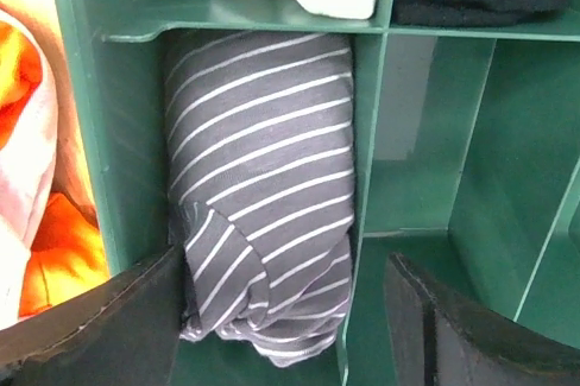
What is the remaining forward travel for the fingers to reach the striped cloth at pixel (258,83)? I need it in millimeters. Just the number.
24
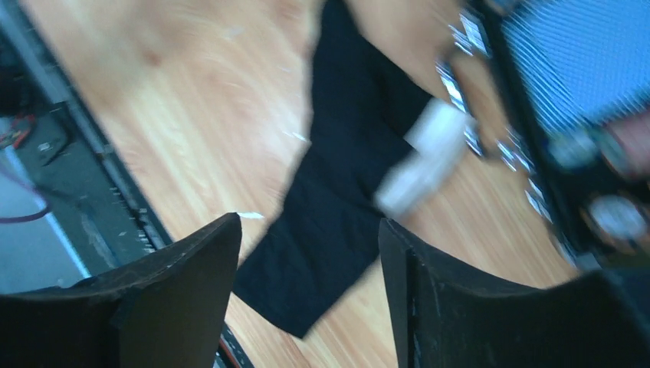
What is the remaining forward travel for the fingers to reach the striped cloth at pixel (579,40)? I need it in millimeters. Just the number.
150
